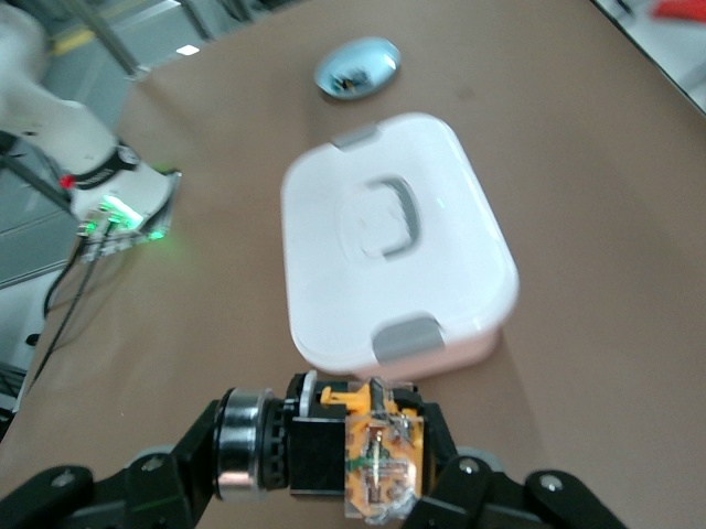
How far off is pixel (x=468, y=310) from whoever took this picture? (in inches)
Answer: 15.7 inches.
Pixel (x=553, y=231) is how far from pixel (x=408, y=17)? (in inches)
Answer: 28.4 inches.
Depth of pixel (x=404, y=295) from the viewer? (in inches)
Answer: 16.9 inches.
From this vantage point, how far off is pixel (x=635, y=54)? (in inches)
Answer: 28.5 inches.
